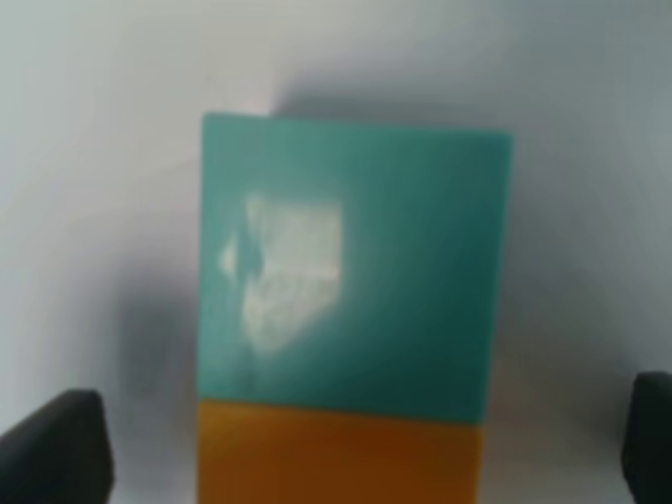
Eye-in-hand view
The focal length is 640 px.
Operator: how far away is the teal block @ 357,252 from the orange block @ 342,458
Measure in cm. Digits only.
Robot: 3.2
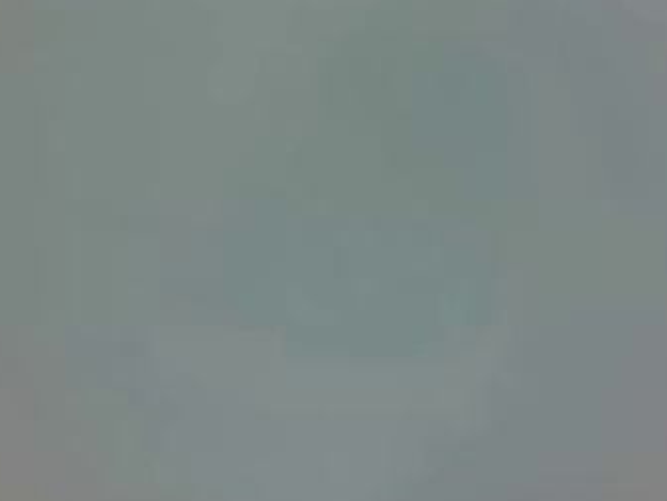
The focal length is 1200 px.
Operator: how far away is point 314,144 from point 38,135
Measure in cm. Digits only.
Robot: 10.1
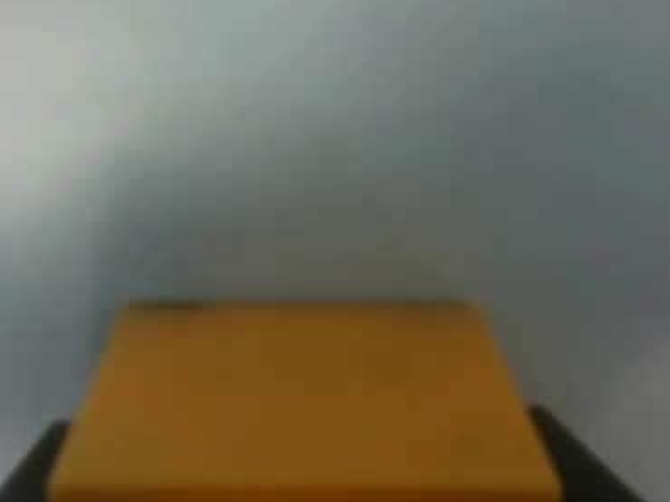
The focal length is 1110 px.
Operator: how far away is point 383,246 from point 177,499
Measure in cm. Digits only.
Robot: 4.1
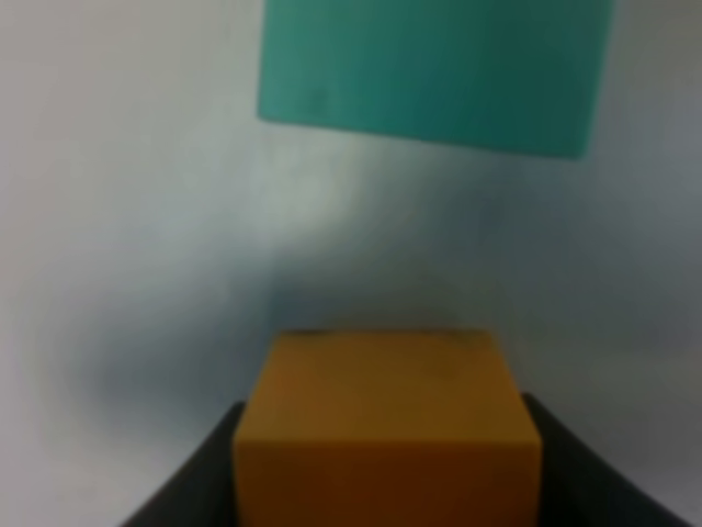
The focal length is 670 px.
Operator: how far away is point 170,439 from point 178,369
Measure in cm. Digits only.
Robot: 1.5
